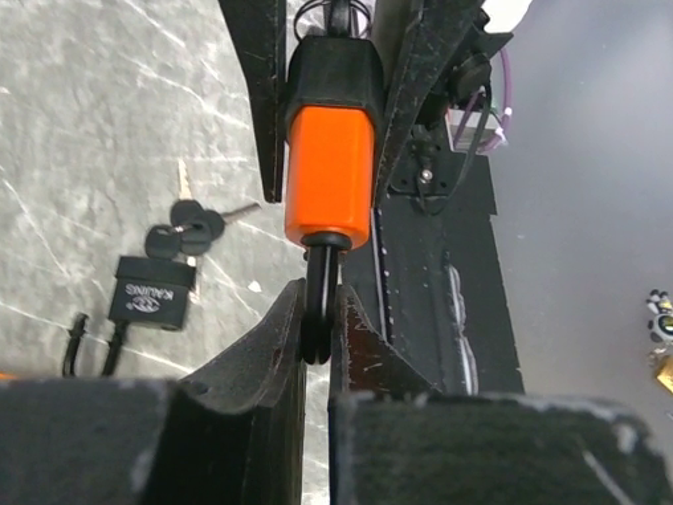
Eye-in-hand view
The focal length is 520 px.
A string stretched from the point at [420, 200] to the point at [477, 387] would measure 17.1 cm.
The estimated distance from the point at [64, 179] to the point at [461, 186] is 35.1 cm.
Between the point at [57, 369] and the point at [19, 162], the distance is 16.7 cm.
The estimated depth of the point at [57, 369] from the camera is 36.6 cm.
